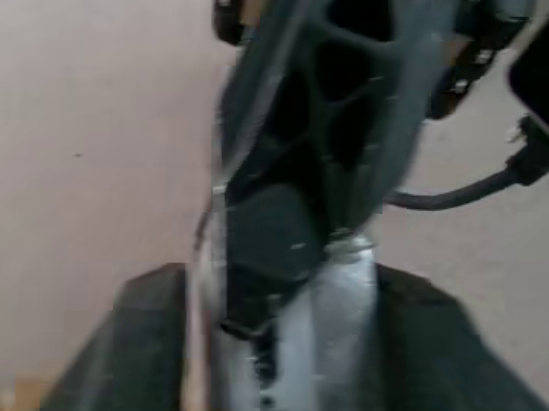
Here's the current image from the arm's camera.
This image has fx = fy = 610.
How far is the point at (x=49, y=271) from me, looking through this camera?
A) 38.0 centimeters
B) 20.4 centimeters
B)

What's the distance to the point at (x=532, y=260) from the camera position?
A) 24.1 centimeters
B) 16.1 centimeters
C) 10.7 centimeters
A)

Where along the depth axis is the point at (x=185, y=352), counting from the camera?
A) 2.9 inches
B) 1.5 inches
A)

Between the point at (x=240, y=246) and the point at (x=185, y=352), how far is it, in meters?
0.017 meters

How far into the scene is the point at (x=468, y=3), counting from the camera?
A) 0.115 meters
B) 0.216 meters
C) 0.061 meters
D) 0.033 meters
A)

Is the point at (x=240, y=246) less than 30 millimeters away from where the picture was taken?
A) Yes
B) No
B)

